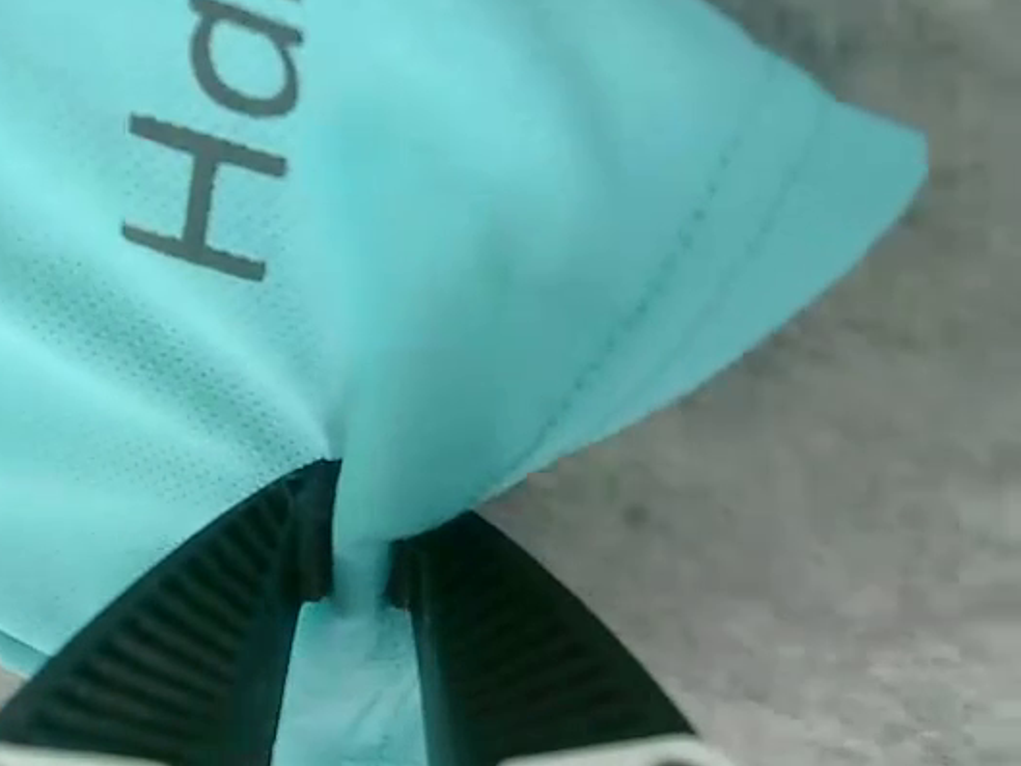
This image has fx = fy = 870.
* **the printed lettering near [228, 91] depth from viewpoint:** 111 millimeters
* **object width the printed lettering near [228, 91]:** 14 millimeters
